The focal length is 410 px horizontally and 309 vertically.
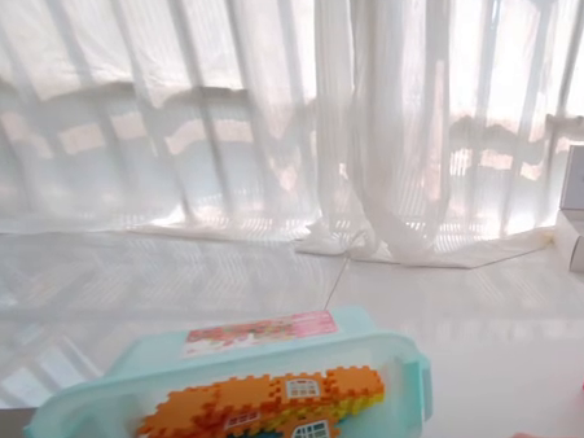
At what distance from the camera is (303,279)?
1.202m

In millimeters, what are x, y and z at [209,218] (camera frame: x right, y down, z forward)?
(-188, 2, 1253)

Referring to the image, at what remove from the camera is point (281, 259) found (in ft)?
3.936

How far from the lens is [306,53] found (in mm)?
940

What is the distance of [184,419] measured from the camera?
0.408 metres

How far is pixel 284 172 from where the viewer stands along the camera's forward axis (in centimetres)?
106.5

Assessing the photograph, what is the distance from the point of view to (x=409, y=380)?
1.124 feet

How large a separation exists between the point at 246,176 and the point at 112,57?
0.353 meters

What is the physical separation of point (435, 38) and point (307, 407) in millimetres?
833

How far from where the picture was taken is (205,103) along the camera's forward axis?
109.3 centimetres

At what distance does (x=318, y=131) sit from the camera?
1.003 m

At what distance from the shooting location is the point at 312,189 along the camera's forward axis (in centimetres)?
110.9

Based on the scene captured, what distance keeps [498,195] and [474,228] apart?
144mm

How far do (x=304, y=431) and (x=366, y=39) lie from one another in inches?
33.09

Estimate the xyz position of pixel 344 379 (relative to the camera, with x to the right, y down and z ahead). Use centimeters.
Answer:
(4.5, 22.0, 43.1)

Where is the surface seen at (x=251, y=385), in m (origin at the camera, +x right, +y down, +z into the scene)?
(-0.040, 0.215, 0.441)
